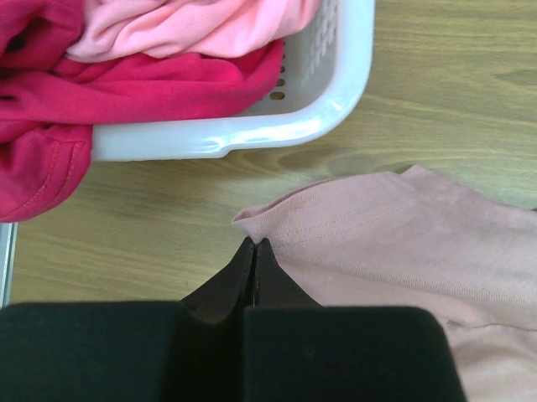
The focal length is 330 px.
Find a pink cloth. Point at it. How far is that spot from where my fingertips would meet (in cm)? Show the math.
Where the fingertips would meet: at (256, 246), depth ≈ 14.9 cm
Pink cloth: at (157, 28), depth ≈ 14.2 cm
Forward = object depth - fingertip depth = 14.2 - 14.9 = -0.7 cm
Right of the fingertips ≈ -4.3 cm
Down from the fingertips ≈ -9.6 cm
Straight-line distance = sqrt(forward^2 + right^2 + down^2) = sqrt((-0.7)^2 + (-4.3)^2 + (-9.6)^2) = 10.5 cm
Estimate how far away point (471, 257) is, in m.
0.229
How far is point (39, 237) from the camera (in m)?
0.282
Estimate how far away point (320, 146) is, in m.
0.242
